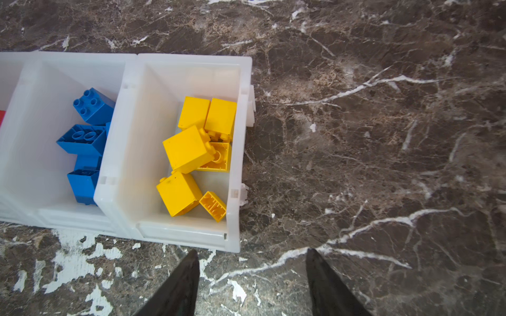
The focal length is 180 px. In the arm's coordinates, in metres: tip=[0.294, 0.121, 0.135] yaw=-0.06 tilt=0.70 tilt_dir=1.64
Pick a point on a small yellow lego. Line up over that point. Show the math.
Small yellow lego: at (180, 192)
Where the gripper would land: (260, 226)
Offset right in the picture ≈ -0.086 m
Offset up in the picture ≈ 0.037 m
Picture right, in the arm's axes = (cos(yaw), sin(yaw)) = (cos(-0.06), sin(-0.06)) = (0.998, -0.060)
Picture up, in the arm's axes = (-sin(yaw), cos(yaw)) = (0.060, 0.998)
Move = offset right × picture right + offset up × picture up = -0.086 × (0.998, -0.060) + 0.037 × (0.060, 0.998) = (-0.084, 0.042) m
New position = tip + move = (0.294, 0.121) + (-0.084, 0.042) = (0.210, 0.163) m
Length of the move = √((-0.084)² + 0.042²) = 0.094 m
Lined up to begin with (within 0.02 m)? 0.094 ≥ 0.02, so no
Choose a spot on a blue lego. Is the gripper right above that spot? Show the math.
Blue lego: at (93, 105)
Where the gripper would land: (260, 226)
Offset right in the picture ≈ -0.199 m
Offset up in the picture ≈ 0.134 m
Picture right, in the arm's axes = (cos(yaw), sin(yaw)) = (cos(-0.06), sin(-0.06)) = (0.998, -0.060)
Picture up, in the arm's axes = (-sin(yaw), cos(yaw)) = (0.060, 0.998)
Move = offset right × picture right + offset up × picture up = -0.199 × (0.998, -0.060) + 0.134 × (0.060, 0.998) = (-0.191, 0.146) m
New position = tip + move = (0.294, 0.121) + (-0.191, 0.146) = (0.103, 0.267) m
Length of the move = √((-0.191)² + 0.146²) = 0.240 m
Lined up (within 0.02 m)? 0.240 ≥ 0.02, so no
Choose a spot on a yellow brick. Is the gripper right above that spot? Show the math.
Yellow brick: at (195, 107)
Where the gripper would land: (260, 226)
Offset right in the picture ≈ -0.074 m
Offset up in the picture ≈ 0.132 m
Picture right, in the arm's axes = (cos(yaw), sin(yaw)) = (cos(-0.06), sin(-0.06)) = (0.998, -0.060)
Picture up, in the arm's axes = (-sin(yaw), cos(yaw)) = (0.060, 0.998)
Move = offset right × picture right + offset up × picture up = -0.074 × (0.998, -0.060) + 0.132 × (0.060, 0.998) = (-0.066, 0.136) m
New position = tip + move = (0.294, 0.121) + (-0.066, 0.136) = (0.228, 0.257) m
Length of the move = √((-0.066)² + 0.136²) = 0.151 m
Lined up (within 0.02 m)? 0.151 ≥ 0.02, so no
